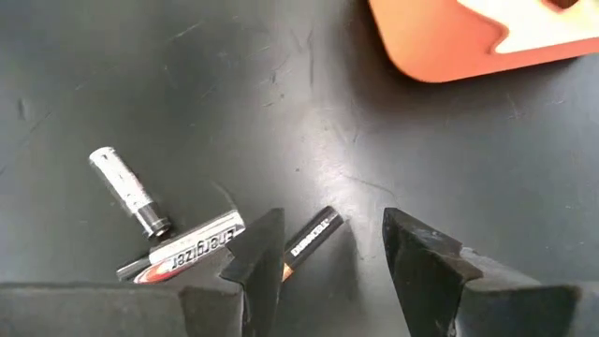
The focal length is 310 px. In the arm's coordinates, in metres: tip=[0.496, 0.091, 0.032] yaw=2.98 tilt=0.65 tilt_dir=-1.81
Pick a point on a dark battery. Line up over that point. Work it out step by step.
Dark battery: at (314, 235)
Where the gripper would land: (322, 227)
Offset right in the image ≈ -0.004 m
Offset up in the image ≈ -0.003 m
Image right, in the arm's axes = (cos(yaw), sin(yaw)) = (cos(2.98), sin(2.98)) = (-0.987, 0.161)
Image up, in the arm's axes = (-sin(yaw), cos(yaw)) = (-0.161, -0.987)
Move = offset right · image right + offset up · image up = -0.004 · (-0.987, 0.161) + (-0.003) · (-0.161, -0.987) = (0.004, 0.002) m
Goal = tip + move = (0.496, 0.091) + (0.004, 0.002) = (0.500, 0.093) m
Distance to move = √(0.004² + 0.002²) = 0.004 m
Lined up before the move (within 0.02 m)? 0.004 < 0.02, so yes
